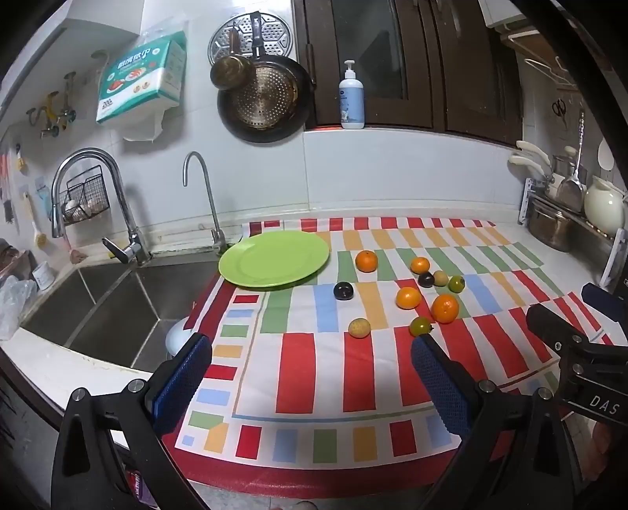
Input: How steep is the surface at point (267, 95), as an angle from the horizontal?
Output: 88 deg
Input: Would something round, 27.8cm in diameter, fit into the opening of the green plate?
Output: nope
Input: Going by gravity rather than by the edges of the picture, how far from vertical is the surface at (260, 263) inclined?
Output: 88 deg
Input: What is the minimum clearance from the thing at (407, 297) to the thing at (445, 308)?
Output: 2.4cm
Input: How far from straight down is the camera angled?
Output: 61 deg
